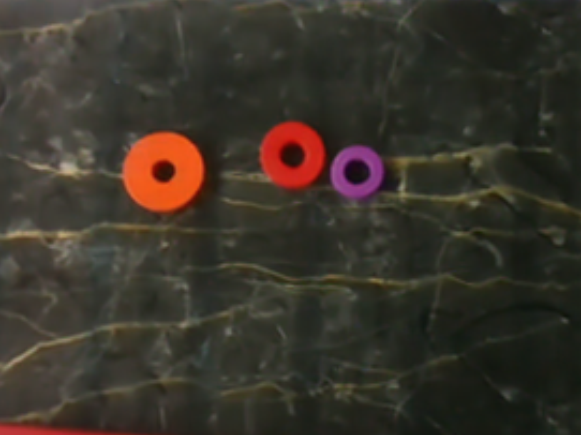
What's the camera's distance to the spot at [511, 193] in millimeters? Roughly is fine. Write numbers in words.
three hundred sixty-three millimetres
Tell me the distance from the viewpoint to the spot at [65, 408]. Report lengths in millimeters. Roughly is fine. Write numbers in words.
three hundred sixty-four millimetres
What distance separates the spot at [166, 127] from the camera in millimeters? Roughly is fine. Write numbers in words.
three hundred seventy-four millimetres
What's the range from the camera to the spot at [95, 217] in millimeters? Roughly is fine. Write numbers in words.
three hundred seventy-two millimetres
Checking: how far is the spot at [406, 348] from my camera right now in millimeters? Roughly is fine. Write numbers in words.
three hundred fifty-nine millimetres
Using depth, how far is the spot at [166, 127] from the spot at [406, 348] in millimeters? Roughly is fine. Write numbers in words.
one hundred twenty-four millimetres
